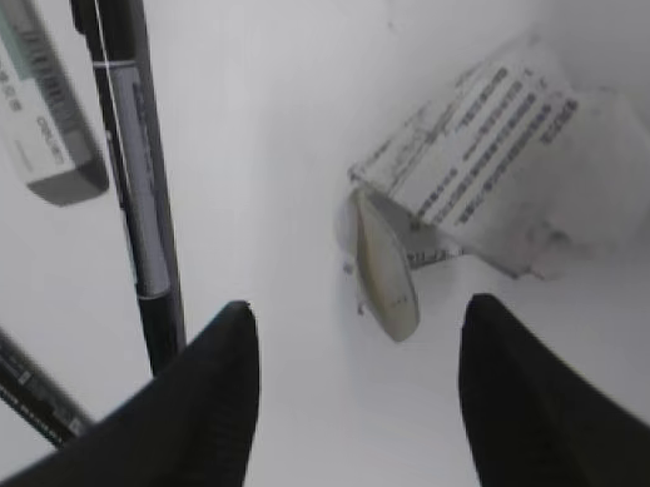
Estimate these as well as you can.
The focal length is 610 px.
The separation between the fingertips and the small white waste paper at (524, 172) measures 6.7 cm.
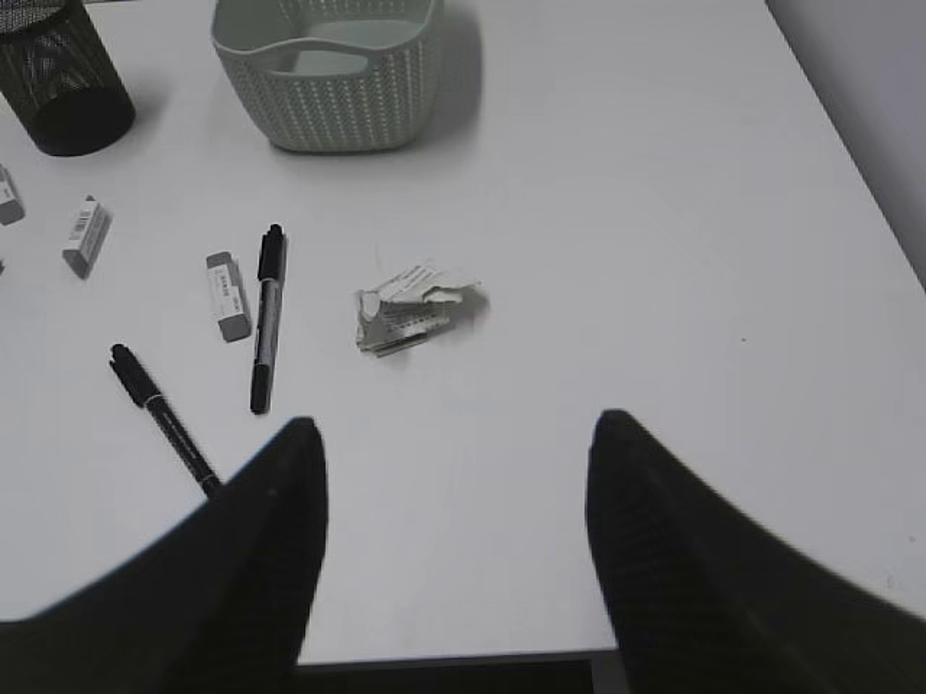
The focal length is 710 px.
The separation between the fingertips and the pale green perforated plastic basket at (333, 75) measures 38.3 cm.
